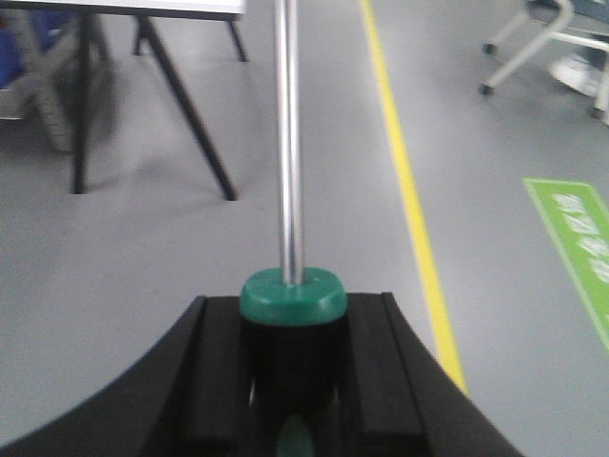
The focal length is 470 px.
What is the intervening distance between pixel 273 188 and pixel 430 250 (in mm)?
580

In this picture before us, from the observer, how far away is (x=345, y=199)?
5.558 ft

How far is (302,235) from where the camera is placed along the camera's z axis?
10.1cm

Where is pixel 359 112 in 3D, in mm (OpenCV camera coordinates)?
(287, -419, 2091)

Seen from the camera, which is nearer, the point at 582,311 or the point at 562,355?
the point at 562,355

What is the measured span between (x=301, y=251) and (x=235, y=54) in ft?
7.944

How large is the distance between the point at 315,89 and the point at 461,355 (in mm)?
1358

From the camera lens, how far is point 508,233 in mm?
1641

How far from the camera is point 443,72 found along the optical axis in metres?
2.386

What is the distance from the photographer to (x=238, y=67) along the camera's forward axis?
2.292m

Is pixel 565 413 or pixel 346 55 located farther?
pixel 346 55

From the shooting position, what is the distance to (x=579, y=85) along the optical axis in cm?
226.2

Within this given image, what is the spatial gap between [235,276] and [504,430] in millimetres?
808

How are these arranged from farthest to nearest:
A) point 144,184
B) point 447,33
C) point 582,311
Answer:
point 447,33, point 144,184, point 582,311

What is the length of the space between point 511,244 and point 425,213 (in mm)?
297

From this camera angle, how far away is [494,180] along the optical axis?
1.835 meters

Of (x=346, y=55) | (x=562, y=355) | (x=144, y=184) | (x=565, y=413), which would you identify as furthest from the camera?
(x=346, y=55)

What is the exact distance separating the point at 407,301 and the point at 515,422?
403 millimetres

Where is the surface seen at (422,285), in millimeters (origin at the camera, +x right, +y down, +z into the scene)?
(397, 243, 1456)

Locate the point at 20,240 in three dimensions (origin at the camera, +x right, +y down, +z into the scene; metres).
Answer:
(-0.848, 0.104, 1.457)

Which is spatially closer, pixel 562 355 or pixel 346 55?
pixel 562 355

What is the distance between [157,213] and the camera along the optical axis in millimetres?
1579

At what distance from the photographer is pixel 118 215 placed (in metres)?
1.563
